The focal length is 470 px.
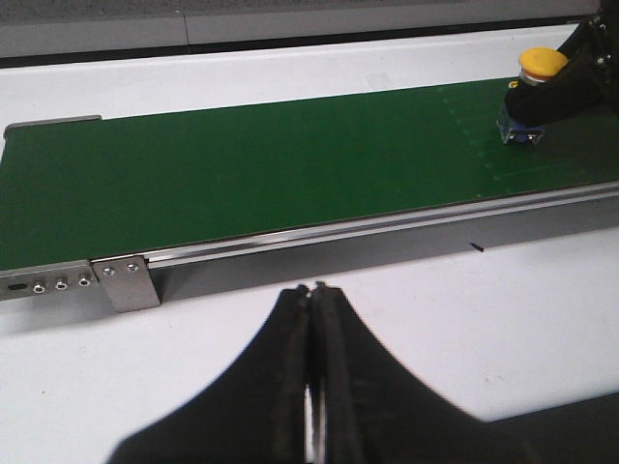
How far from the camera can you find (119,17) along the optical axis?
0.552 meters

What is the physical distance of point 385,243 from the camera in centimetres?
43.2

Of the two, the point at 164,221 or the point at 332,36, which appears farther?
the point at 332,36

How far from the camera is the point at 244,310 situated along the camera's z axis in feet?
1.252

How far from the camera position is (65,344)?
1.169ft

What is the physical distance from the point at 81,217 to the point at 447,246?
0.997 ft

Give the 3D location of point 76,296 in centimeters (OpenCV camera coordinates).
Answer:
(-18.7, 6.8, 38.2)

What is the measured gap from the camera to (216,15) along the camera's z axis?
0.574m

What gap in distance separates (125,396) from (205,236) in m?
0.124

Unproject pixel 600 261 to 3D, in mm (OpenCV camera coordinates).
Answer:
(259, 46, 428)

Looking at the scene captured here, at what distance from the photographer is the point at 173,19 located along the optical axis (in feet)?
1.866

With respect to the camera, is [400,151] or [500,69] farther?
[500,69]

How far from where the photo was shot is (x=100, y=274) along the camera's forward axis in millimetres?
332

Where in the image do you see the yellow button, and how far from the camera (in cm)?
[542,61], 36.5 cm

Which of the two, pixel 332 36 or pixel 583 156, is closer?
pixel 583 156

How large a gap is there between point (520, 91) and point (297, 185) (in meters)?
0.193

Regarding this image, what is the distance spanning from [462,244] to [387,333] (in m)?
0.118

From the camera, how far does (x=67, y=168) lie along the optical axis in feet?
1.240
